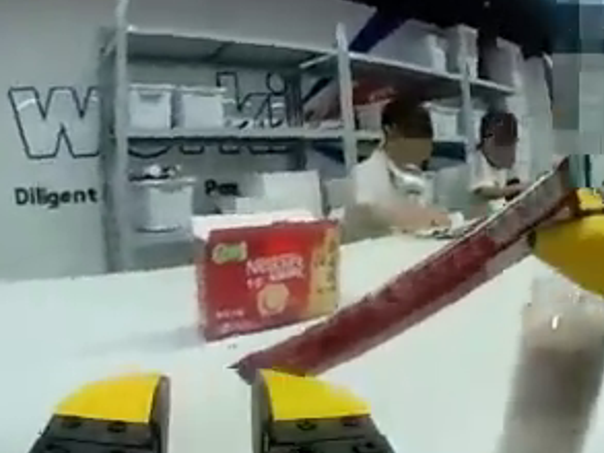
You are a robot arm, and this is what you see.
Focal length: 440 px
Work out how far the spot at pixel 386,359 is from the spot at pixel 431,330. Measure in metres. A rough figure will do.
The distance is about 0.07 m.
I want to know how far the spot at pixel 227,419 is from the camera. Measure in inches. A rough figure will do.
I'd say 13 in.
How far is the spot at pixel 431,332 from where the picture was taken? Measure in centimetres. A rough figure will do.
It's 44 cm away.
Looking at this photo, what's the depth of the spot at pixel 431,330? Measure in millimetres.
Depth: 445 mm.
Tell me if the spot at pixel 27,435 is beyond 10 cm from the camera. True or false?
true
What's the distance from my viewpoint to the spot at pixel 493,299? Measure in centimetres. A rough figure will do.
About 49 cm from the camera.
